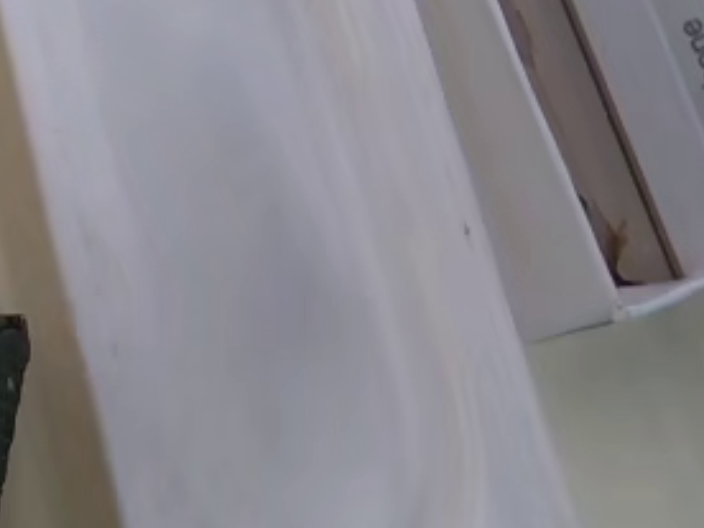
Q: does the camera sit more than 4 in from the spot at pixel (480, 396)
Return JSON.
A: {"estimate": true}
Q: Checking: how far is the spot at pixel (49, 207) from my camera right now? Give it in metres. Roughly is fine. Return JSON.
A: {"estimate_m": 0.11}
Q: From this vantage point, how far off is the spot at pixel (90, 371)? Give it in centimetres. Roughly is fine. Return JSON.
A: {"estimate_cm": 10}
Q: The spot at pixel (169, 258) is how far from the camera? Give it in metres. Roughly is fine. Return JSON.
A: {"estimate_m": 0.12}
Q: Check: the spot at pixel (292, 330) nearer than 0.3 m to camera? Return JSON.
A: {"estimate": true}
